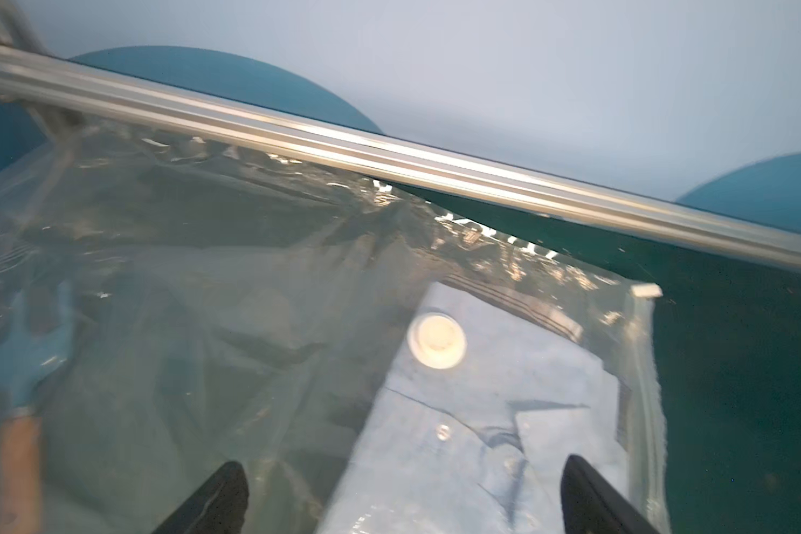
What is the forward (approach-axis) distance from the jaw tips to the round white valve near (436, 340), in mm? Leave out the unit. 189
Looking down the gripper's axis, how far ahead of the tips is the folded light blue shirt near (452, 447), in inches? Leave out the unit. 4.8
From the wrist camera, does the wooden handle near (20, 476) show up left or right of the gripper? left
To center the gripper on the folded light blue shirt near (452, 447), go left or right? right
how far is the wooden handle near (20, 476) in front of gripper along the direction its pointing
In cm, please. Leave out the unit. 10.1
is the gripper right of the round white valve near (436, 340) No
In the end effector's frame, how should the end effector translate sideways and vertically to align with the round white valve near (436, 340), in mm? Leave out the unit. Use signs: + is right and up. (27, -137)
